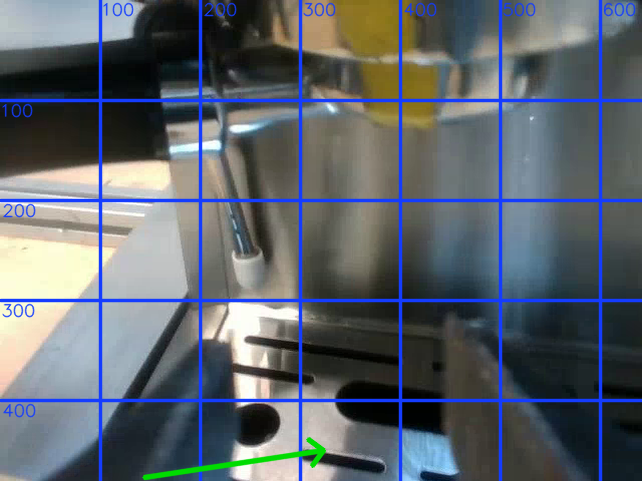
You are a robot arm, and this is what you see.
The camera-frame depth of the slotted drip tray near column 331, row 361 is 249 millimeters.
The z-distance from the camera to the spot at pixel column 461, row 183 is 223 millimeters.
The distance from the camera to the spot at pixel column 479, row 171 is 219 millimeters.
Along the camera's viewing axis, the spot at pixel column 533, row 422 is 82 millimeters out.
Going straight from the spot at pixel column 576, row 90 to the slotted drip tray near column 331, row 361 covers 135 millimeters.
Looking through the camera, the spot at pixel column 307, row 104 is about 139 millimeters away.
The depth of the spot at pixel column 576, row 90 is 200 millimeters.
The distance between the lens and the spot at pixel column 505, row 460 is 92 millimeters.
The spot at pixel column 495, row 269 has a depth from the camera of 240 millimeters.
